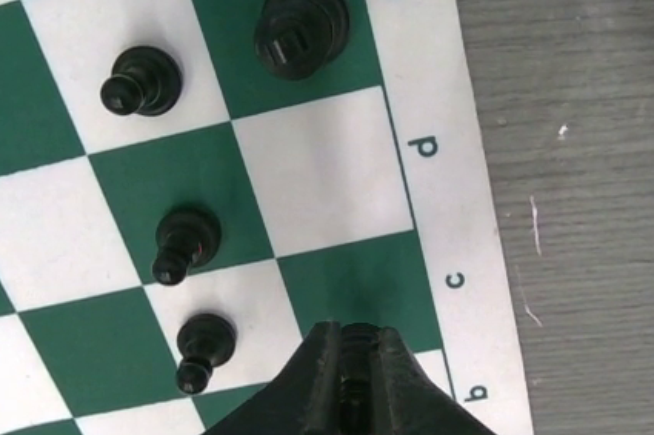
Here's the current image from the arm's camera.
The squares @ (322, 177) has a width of 3.6 cm.
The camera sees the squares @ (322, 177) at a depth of 16.5 cm.
